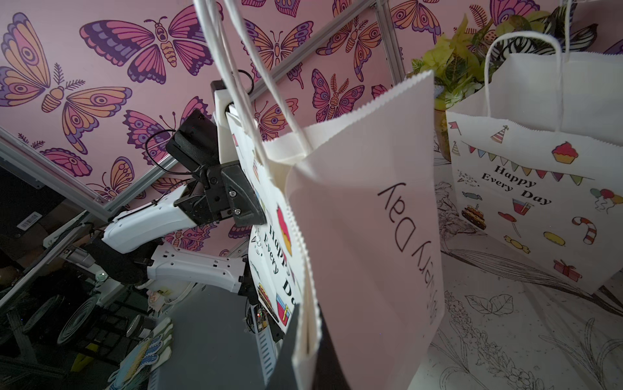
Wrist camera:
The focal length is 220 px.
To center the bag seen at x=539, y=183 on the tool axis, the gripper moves 29.9 cm right and 2.9 cm down.
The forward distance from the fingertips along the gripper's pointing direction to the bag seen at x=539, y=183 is 19.6 cm.
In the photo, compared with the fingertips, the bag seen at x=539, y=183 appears higher.
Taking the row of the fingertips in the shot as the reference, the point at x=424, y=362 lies below it.
